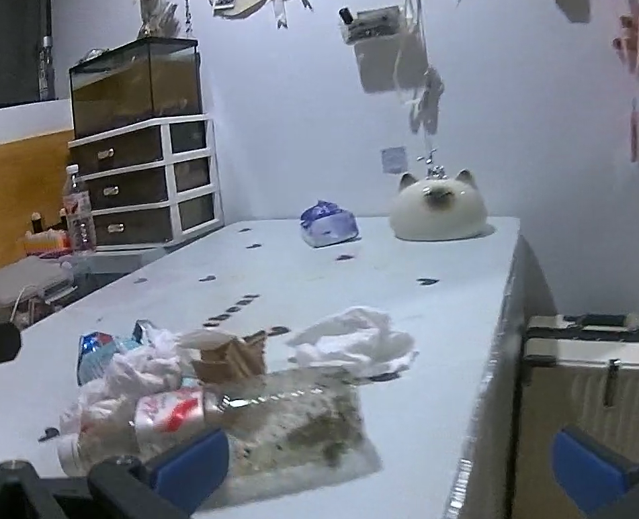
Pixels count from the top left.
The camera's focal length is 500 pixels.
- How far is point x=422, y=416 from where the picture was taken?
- 376 millimeters
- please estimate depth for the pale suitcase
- 780 millimeters
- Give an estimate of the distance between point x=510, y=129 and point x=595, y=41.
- 265 millimeters
